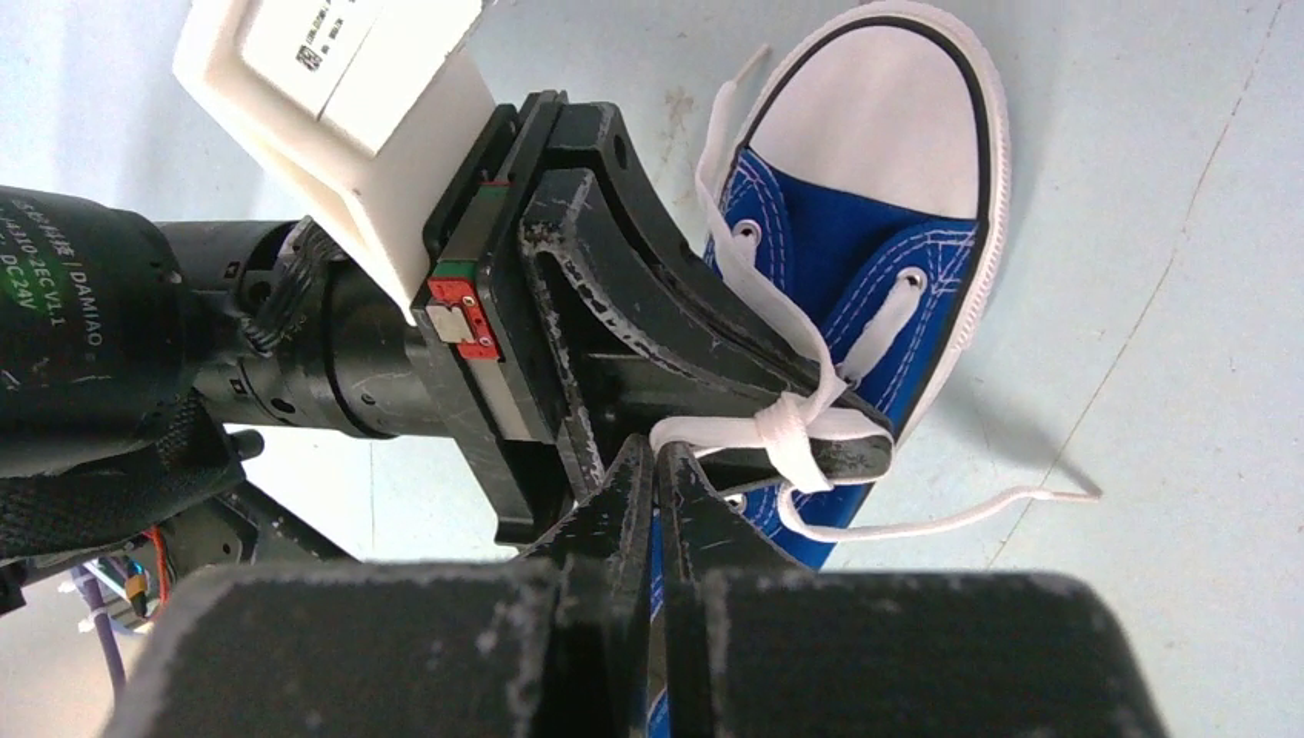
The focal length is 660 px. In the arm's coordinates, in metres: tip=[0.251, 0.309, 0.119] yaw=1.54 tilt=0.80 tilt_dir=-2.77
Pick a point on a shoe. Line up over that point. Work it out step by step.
Shoe: pixel (854, 196)
Going straight down, the gripper lands at: (768, 372)
Gap right in the image ≈ 0.034 m
Gap up in the image ≈ 0.059 m
Image right, in the arm's axes = (cos(yaw), sin(yaw)) = (cos(1.54), sin(1.54)) = (0.031, 1.000)
Image up, in the arm's axes = (-sin(yaw), cos(yaw)) = (-1.000, 0.031)
Move = gap right * image right + gap up * image up = 0.034 * (0.031, 1.000) + 0.059 * (-1.000, 0.031) = (-0.058, 0.036) m
New position = tip + move = (0.251, 0.309) + (-0.058, 0.036) = (0.193, 0.345) m
Distance to move = sqrt((-0.058)^2 + 0.036^2) = 0.068 m
Lined up before the move (within 0.02 m)? 0.068 >= 0.02, so no
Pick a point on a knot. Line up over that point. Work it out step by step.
Knot: pixel (780, 423)
Going straight down, the gripper lands at: (768, 372)
Gap right in the image ≈ 0.023 m
Gap up in the image ≈ 0.002 m
Image right, in the arm's axes = (cos(yaw), sin(yaw)) = (cos(1.54), sin(1.54)) = (0.031, 1.000)
Image up, in the arm's axes = (-sin(yaw), cos(yaw)) = (-1.000, 0.031)
Move = gap right * image right + gap up * image up = 0.023 * (0.031, 1.000) + 0.002 * (-1.000, 0.031) = (-0.001, 0.023) m
New position = tip + move = (0.251, 0.309) + (-0.001, 0.023) = (0.250, 0.332) m
Distance to move = sqrt((-0.001)^2 + 0.023^2) = 0.023 m
Lined up before the move (within 0.02 m)? 0.023 >= 0.02, so no
